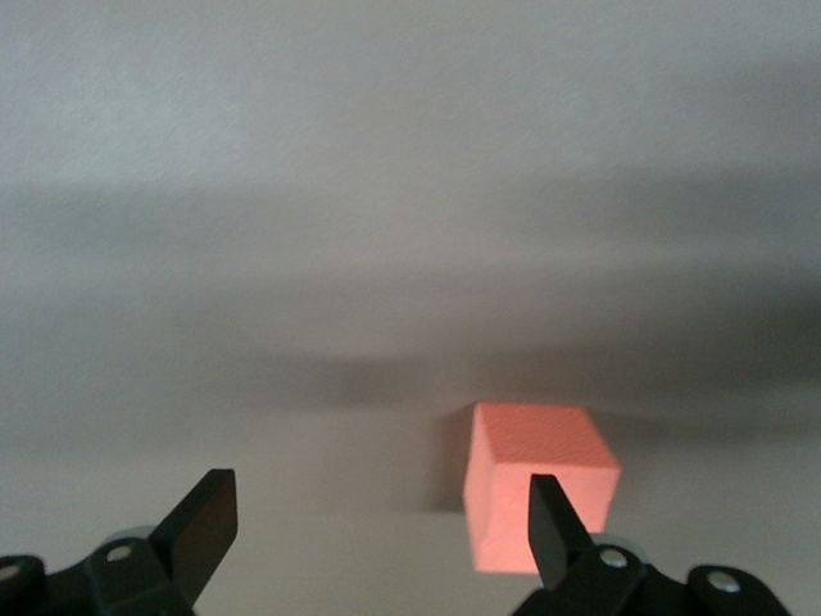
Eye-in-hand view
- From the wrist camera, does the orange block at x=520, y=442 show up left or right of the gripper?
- Right, no doubt.
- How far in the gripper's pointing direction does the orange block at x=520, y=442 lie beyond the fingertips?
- Something like 76 mm.
